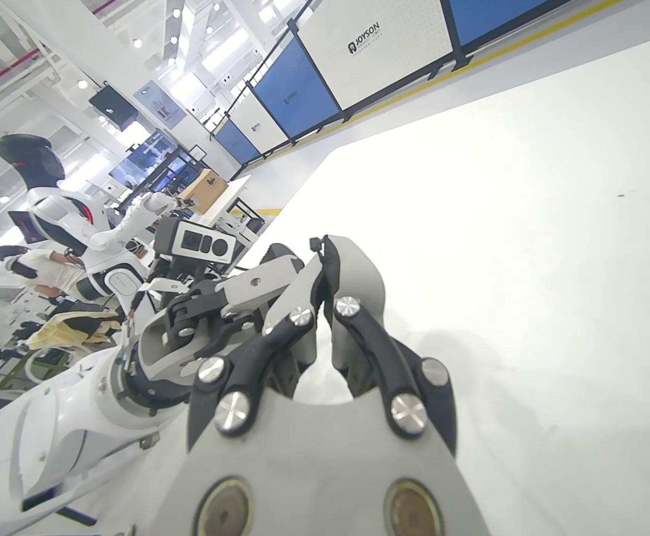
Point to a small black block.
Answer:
(315,243)

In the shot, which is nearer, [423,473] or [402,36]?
[423,473]

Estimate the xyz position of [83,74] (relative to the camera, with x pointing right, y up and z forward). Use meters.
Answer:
(-3.599, 2.450, 3.100)

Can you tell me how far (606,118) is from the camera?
8.76 inches

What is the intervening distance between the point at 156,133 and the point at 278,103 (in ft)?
7.298

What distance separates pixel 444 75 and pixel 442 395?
272.3 cm

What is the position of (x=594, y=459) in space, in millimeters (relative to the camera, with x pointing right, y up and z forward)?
(130, -108, 115)

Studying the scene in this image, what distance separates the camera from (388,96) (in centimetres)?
255.0

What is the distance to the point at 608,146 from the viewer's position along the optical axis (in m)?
0.206

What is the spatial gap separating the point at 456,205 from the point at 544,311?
146mm

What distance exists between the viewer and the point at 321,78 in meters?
2.672

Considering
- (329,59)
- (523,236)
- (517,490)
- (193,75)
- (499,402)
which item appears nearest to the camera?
(517,490)

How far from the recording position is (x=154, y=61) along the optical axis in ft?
12.598

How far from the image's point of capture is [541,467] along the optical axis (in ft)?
0.407

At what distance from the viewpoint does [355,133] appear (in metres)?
2.512

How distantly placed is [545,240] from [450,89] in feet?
7.366

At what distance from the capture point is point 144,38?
11.736 ft

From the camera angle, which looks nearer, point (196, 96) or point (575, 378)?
point (575, 378)
